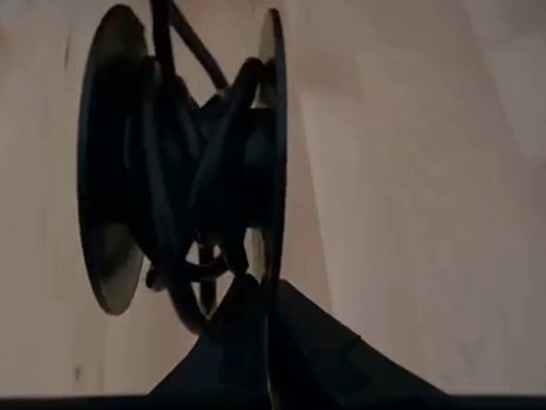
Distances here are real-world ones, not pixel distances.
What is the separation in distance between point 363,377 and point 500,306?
0.763 ft

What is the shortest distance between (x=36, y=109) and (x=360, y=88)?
0.235m

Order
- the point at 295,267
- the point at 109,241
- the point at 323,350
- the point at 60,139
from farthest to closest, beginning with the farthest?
the point at 60,139 → the point at 295,267 → the point at 109,241 → the point at 323,350

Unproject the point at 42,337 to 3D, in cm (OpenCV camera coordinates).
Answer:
(-13.6, 7.8, 25.8)

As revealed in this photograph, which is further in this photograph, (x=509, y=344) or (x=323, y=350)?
(x=509, y=344)

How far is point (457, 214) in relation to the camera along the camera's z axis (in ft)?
0.945

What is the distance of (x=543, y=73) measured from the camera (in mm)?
331

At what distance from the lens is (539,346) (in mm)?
255

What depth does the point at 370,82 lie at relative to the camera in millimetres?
332

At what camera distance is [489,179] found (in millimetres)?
298

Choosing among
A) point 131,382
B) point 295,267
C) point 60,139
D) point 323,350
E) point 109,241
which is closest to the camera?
point 323,350

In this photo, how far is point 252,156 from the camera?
106 millimetres

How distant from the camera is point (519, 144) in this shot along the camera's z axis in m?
0.308

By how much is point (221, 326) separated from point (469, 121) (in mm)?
284

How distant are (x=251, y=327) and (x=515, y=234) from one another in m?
0.250

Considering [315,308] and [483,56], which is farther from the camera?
[483,56]

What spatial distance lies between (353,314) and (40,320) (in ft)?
0.600

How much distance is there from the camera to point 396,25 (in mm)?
354

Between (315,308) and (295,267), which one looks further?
(295,267)

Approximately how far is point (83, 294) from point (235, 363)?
0.764 ft

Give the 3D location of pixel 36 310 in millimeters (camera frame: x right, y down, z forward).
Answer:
(-143, 64, 264)

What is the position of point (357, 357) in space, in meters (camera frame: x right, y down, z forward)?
(0.012, 0.022, 0.069)

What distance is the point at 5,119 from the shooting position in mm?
326
